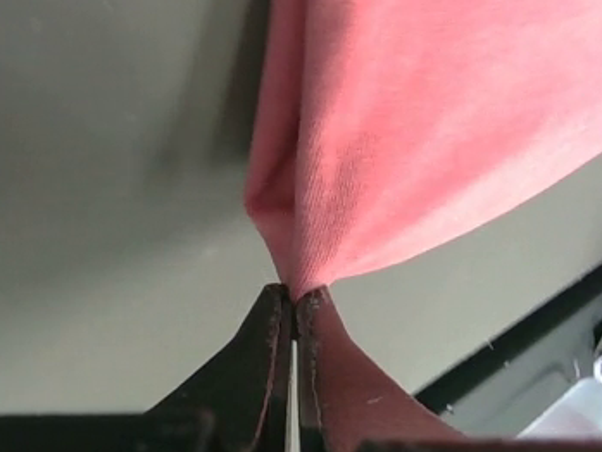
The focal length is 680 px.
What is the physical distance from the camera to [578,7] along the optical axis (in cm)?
19.6

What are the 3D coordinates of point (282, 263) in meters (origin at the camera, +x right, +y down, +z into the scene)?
(-0.004, 0.008, 0.144)

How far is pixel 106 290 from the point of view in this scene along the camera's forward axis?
15.0 centimetres

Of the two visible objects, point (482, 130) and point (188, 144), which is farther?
point (482, 130)

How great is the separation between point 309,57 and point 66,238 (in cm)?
6.1

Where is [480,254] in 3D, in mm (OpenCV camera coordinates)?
(75, 12, 283)

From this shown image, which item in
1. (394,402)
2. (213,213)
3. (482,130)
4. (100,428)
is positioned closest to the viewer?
(100,428)

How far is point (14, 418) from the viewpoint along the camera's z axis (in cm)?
3.5

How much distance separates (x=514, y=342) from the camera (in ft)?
1.306

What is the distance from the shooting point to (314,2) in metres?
0.130

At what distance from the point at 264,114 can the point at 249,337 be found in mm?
52

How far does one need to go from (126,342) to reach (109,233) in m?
0.036

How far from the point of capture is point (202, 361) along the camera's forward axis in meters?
0.190

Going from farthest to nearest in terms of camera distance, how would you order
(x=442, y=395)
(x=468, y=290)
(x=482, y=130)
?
1. (x=442, y=395)
2. (x=468, y=290)
3. (x=482, y=130)

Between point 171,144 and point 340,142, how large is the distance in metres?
0.036

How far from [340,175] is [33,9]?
71 mm

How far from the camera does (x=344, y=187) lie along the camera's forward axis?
0.491ft

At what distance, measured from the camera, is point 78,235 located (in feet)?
0.445

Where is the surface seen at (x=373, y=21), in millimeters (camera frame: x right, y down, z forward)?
(15, -43, 140)

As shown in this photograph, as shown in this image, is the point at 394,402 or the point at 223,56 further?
the point at 223,56

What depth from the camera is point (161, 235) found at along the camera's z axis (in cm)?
15.2

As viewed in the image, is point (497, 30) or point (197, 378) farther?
point (497, 30)
